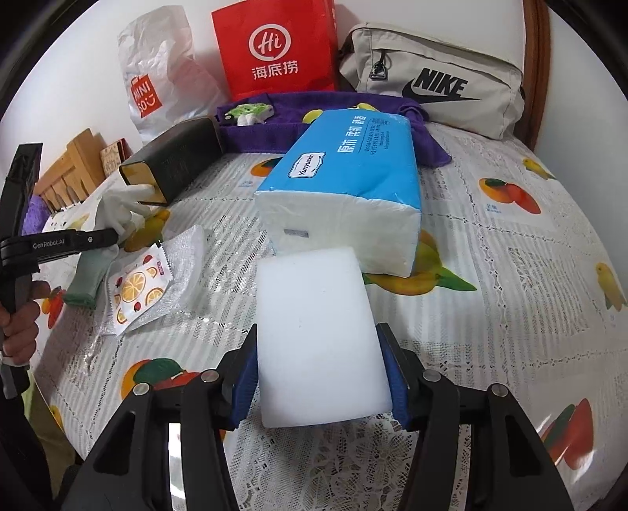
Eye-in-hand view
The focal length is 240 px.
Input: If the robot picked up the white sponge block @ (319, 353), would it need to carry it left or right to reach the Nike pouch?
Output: Right.
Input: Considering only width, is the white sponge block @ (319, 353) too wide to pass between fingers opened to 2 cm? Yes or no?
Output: Yes.
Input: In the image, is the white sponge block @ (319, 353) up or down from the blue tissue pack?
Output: Down.
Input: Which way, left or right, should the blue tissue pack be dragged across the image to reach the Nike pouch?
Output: Right.
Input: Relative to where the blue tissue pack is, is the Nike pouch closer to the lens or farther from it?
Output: Farther.
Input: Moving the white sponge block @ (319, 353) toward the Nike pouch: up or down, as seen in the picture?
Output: Up.
